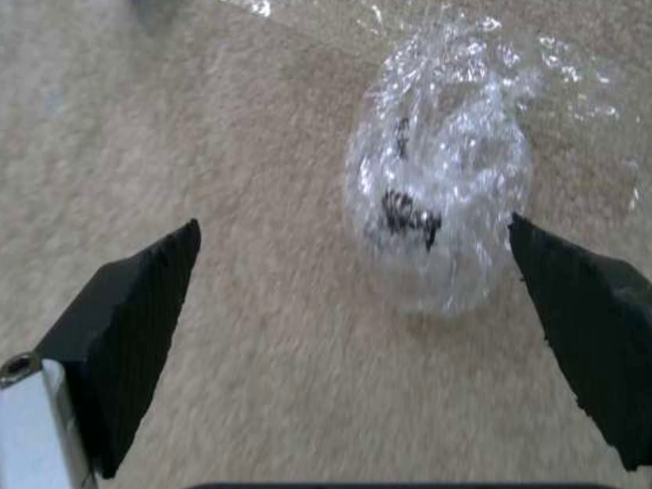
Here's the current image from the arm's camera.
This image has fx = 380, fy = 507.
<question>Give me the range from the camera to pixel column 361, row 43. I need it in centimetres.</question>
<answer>23.0 cm</answer>
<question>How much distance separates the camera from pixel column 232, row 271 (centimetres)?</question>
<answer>22.9 cm</answer>
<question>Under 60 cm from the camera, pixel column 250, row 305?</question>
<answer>Yes</answer>
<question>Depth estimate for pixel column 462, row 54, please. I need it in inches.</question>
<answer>8.4 in</answer>
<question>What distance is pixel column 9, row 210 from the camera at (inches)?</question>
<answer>11.0 in</answer>
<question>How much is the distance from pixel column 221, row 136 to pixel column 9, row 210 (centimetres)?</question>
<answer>17.4 cm</answer>
